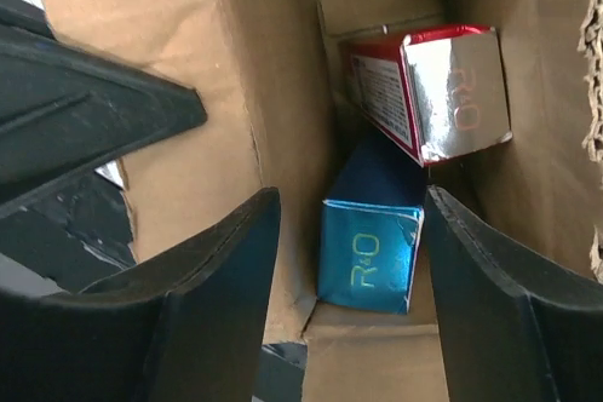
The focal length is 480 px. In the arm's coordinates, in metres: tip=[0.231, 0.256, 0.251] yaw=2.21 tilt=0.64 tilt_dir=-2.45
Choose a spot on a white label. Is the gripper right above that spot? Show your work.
White label: pixel (378, 76)
Where the gripper would land: (367, 90)
Offset right in the image ≈ 0.008 m
Offset up in the image ≈ 0.028 m
Image right, in the arm's axes = (cos(yaw), sin(yaw)) = (cos(2.21), sin(2.21)) = (-0.597, 0.803)
Image up, in the arm's axes = (-sin(yaw), cos(yaw)) = (-0.803, -0.597)
Move = offset right × image right + offset up × image up = 0.008 × (-0.597, 0.803) + 0.028 × (-0.803, -0.597) = (-0.027, -0.010) m
New position = tip + move = (0.231, 0.256) + (-0.027, -0.010) = (0.204, 0.246) m
Distance to move = √((-0.027)² + (-0.010)²) = 0.029 m
Lined up (within 0.02 m)? 0.029 ≥ 0.02, so no
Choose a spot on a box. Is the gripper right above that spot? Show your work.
Box: pixel (426, 85)
Where the gripper would land: (367, 90)
Offset right in the image ≈ 0.026 m
Offset up in the image ≈ 0.030 m
Image right, in the arm's axes = (cos(yaw), sin(yaw)) = (cos(2.21), sin(2.21)) = (-0.597, 0.803)
Image up, in the arm's axes = (-sin(yaw), cos(yaw)) = (-0.803, -0.597)
Move = offset right × image right + offset up × image up = 0.026 × (-0.597, 0.803) + 0.030 × (-0.803, -0.597) = (-0.040, 0.003) m
New position = tip + move = (0.231, 0.256) + (-0.040, 0.003) = (0.191, 0.259) m
Distance to move = √((-0.040)² + 0.003²) = 0.040 m
Lined up (within 0.02 m)? 0.040 ≥ 0.02, so no
